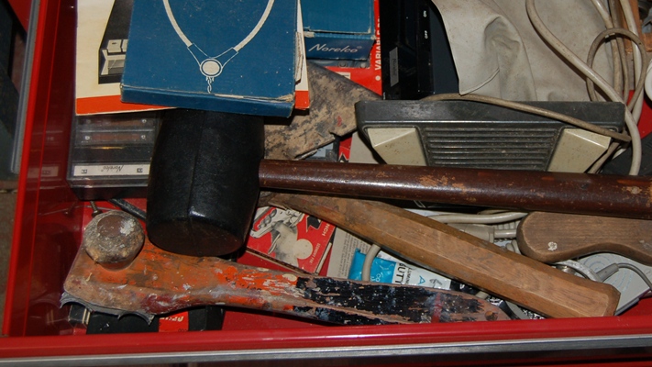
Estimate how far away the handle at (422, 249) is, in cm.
72.9
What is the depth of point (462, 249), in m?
0.71
